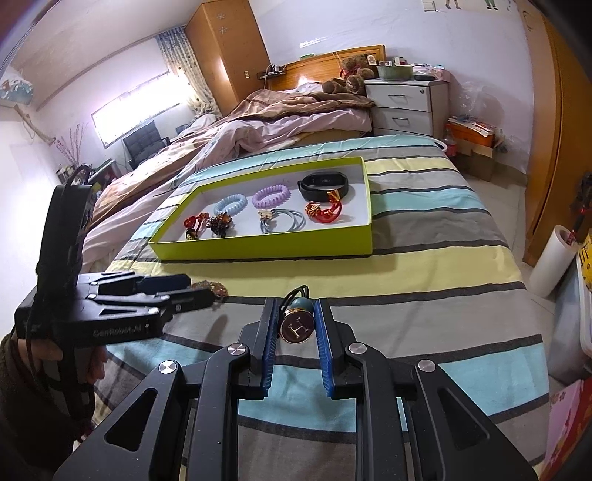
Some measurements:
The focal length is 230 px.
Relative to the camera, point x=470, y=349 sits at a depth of 109 millimetres.
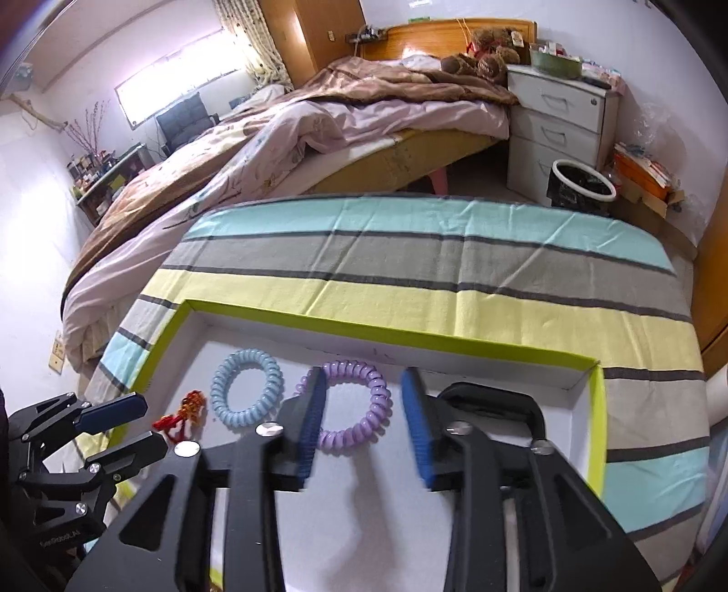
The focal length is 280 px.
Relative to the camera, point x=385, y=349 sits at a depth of 146 millimetres.
